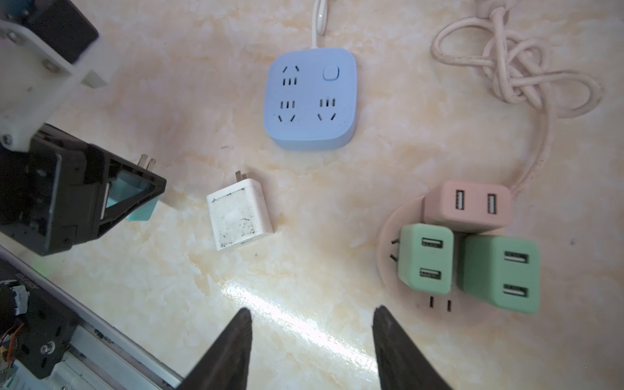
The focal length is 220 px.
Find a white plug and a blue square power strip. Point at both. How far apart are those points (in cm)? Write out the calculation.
White plug: pixel (237, 206), depth ≈ 22.0 cm
Blue square power strip: pixel (310, 92), depth ≈ 22.6 cm
Difference in the image plane ≈ 13.2 cm
Depth difference = 22.6 − 22.0 = 0.6 cm
Straight-line distance = √(difference in the image plane² + depth difference²) = √(13.2² + 0.6²) = 13.2 cm
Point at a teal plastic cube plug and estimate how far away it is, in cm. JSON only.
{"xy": [425, 242], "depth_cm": 14.6}
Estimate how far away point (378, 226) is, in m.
0.22
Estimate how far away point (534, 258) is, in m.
0.13
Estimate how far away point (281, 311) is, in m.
0.23
